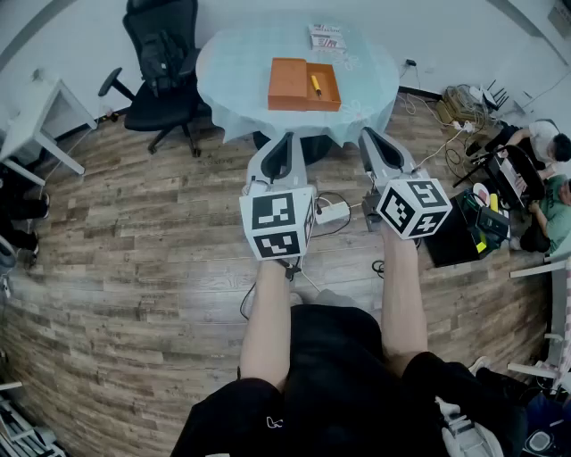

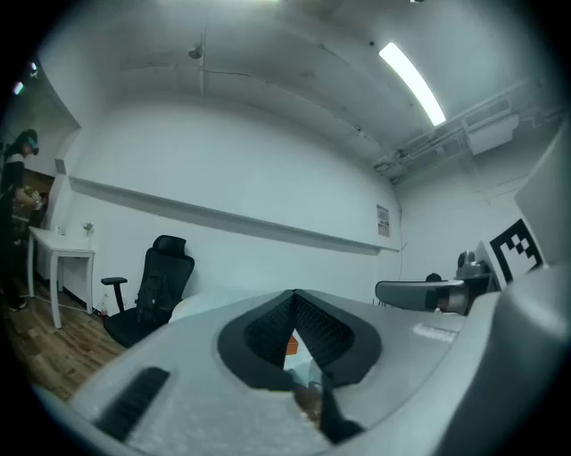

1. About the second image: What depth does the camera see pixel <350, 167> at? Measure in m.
2.01 m
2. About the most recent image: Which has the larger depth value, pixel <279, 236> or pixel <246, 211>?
pixel <279, 236>
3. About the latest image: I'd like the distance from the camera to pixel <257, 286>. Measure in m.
1.32 m
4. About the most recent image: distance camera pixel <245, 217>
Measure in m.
1.30 m
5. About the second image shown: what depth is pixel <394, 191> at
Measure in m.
2.59 m
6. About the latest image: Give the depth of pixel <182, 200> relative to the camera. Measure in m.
1.05 m
